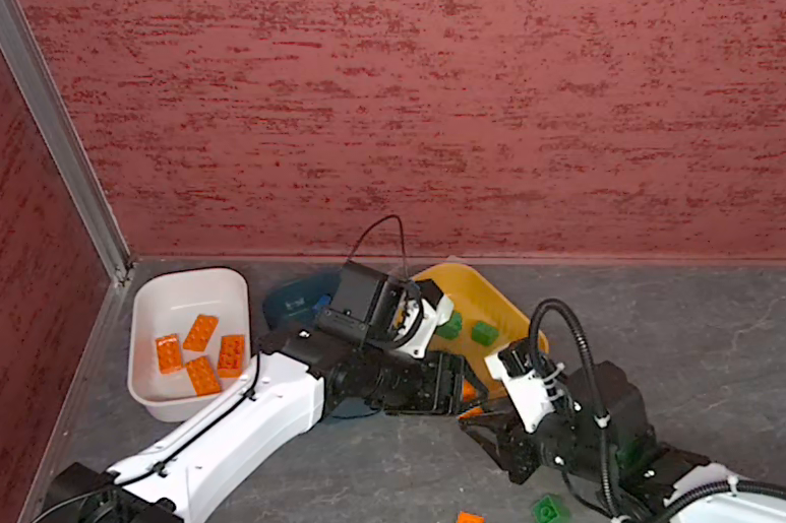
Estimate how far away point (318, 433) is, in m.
1.033
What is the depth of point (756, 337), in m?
1.144
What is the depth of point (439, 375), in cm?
75.7
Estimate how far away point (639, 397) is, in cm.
67.8
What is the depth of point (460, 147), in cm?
109.0
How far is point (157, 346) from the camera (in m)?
1.118
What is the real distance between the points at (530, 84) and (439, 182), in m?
0.211
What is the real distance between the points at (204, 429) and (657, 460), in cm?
41.3
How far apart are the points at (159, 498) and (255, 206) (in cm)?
78.4
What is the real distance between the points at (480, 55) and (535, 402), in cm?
48.6
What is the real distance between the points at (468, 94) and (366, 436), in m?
0.494
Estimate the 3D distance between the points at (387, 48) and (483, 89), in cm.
14.1
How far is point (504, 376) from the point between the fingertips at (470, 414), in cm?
11.2
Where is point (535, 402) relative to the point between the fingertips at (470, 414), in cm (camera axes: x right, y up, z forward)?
6.4, 2.3, -9.1
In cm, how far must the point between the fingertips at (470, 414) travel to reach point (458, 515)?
16.4
